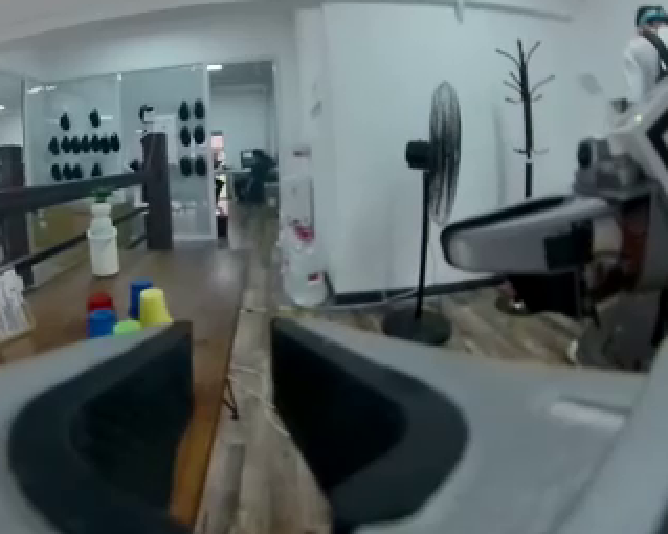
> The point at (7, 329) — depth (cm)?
44.2
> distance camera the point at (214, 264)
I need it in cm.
99.6
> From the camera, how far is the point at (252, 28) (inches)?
115.1
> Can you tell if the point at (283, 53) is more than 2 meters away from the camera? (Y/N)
Y
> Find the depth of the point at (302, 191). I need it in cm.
311.1
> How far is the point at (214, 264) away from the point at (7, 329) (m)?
0.634
